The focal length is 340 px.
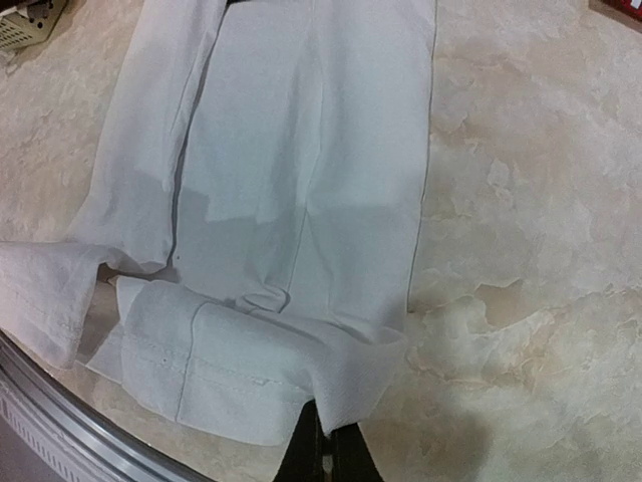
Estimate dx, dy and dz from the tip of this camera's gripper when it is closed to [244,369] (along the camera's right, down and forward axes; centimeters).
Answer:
(-2.6, -1.1, 1.0)

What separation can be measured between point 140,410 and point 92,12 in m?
0.42

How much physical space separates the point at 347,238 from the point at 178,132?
149 mm

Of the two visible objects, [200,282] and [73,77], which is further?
[73,77]

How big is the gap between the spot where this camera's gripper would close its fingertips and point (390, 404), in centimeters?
11.9

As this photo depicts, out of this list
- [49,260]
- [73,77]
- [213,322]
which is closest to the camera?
[213,322]

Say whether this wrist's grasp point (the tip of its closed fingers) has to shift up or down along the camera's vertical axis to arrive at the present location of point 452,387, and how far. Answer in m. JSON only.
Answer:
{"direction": "down", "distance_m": 0.037}

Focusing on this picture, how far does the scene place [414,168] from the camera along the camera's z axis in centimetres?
19.6

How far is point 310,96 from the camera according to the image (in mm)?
211

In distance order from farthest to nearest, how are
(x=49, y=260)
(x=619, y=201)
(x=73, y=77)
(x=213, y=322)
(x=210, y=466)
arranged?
(x=73, y=77) → (x=210, y=466) → (x=619, y=201) → (x=49, y=260) → (x=213, y=322)

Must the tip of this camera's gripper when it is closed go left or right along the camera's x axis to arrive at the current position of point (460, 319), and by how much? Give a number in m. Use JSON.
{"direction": "right", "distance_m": 0.081}

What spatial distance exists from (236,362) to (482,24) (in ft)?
0.83

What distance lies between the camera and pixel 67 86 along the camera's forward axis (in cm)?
27.1

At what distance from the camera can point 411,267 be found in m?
0.20

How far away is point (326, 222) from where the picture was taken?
20.7 centimetres

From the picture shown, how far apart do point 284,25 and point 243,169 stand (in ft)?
0.38

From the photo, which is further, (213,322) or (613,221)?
(613,221)

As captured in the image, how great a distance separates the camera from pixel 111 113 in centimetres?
25.0

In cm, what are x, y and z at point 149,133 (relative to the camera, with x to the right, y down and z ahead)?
(-13.6, -8.4, 23.8)

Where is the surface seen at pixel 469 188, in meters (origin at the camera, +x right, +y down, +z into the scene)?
(0.088, -0.031, 0.191)

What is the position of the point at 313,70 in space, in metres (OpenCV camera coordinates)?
(-0.006, -0.113, 0.212)

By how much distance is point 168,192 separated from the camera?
0.23 metres

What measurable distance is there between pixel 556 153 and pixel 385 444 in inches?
8.02

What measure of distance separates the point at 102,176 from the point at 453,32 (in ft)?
0.97

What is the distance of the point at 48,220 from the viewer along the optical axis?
0.26m

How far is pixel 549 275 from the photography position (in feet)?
0.58
